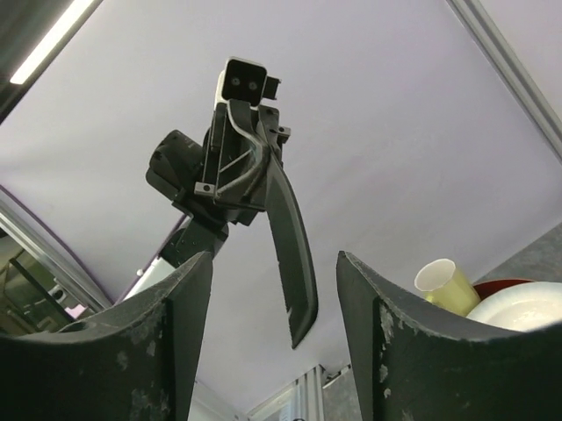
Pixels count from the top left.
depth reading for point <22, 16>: 220.3cm
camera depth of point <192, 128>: 73.1cm
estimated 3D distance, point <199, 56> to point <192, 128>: 14.4cm
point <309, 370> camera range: 88.7cm
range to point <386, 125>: 71.2cm
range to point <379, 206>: 76.0cm
